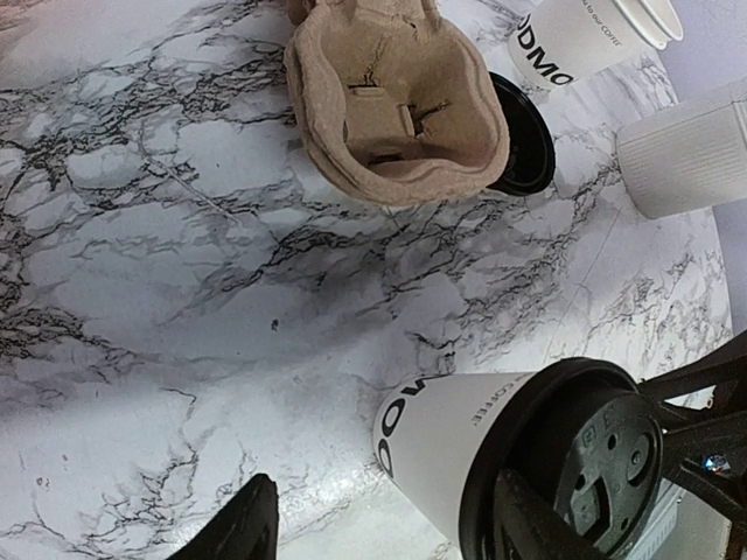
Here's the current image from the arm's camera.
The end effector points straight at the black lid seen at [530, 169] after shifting 100 mm right and 57 mm up.
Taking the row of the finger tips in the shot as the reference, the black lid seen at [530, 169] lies above it.
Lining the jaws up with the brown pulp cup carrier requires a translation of 10 mm right and 88 mm up.
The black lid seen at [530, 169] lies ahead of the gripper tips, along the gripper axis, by 196 mm.
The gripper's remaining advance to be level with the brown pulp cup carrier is 161 mm.
